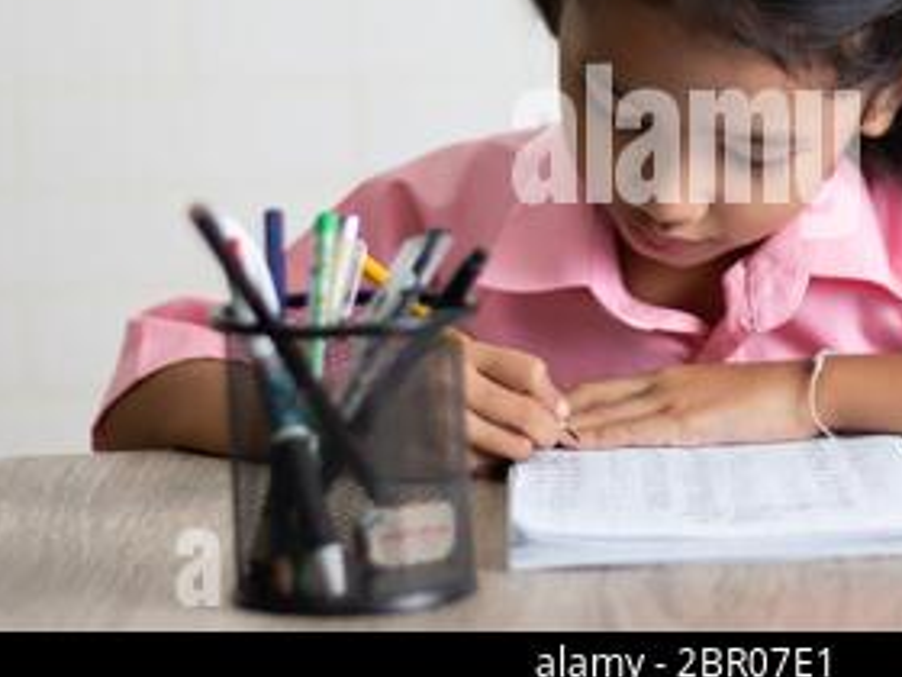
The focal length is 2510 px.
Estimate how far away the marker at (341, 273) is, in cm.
115.0
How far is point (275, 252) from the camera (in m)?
1.191
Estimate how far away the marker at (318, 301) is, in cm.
114.1
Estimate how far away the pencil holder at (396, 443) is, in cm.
109.7
